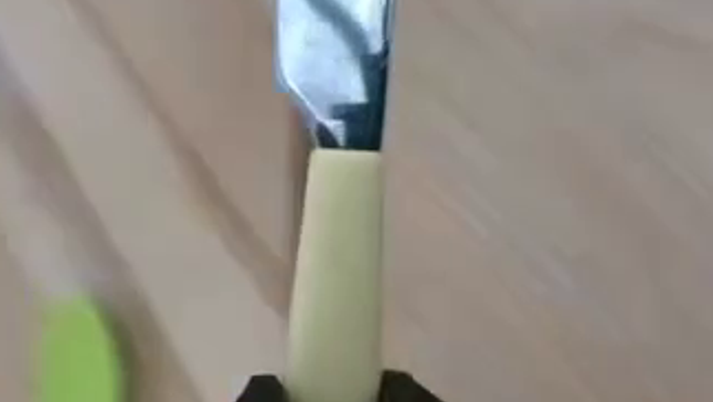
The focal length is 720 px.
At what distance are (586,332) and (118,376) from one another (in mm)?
150

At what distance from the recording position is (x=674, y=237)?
0.168 m

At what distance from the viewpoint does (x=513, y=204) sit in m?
0.188

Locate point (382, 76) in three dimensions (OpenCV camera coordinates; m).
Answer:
(0.003, -0.018, 0.110)

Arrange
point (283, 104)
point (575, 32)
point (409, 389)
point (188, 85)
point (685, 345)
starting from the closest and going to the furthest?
point (409, 389)
point (685, 345)
point (575, 32)
point (283, 104)
point (188, 85)

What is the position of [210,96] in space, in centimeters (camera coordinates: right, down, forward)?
(-5.0, -3.5, 24.4)

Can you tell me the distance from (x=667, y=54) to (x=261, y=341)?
0.430ft

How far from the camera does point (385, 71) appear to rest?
0.110m

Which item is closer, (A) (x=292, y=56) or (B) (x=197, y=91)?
(A) (x=292, y=56)

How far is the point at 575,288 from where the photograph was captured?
0.176 m

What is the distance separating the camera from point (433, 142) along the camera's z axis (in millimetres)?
201

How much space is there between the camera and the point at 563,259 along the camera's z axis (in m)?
0.179

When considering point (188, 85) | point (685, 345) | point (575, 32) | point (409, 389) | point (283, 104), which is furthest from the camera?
point (188, 85)

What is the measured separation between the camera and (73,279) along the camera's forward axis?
0.266 metres

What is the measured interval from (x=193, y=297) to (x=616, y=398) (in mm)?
133

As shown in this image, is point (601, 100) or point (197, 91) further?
point (197, 91)

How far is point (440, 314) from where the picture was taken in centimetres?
19.2

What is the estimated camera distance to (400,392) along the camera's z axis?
0.097 meters

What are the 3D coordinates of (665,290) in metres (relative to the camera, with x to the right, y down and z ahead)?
(0.067, 0.020, 0.167)

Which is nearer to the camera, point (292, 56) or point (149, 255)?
point (292, 56)

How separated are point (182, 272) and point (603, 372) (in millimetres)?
136

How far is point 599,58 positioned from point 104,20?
18.6 centimetres

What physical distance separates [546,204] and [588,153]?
1.5 centimetres
